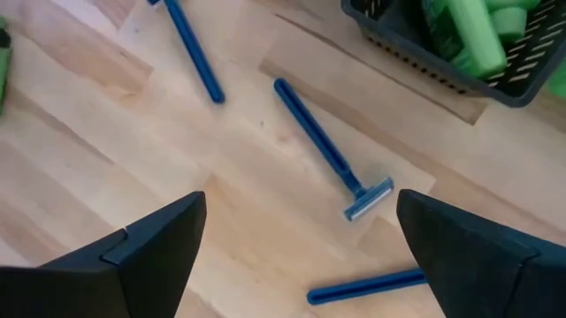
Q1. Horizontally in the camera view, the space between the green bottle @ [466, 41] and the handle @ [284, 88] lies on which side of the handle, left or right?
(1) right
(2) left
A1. 1

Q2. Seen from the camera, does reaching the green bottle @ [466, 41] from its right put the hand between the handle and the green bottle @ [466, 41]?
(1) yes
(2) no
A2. 2

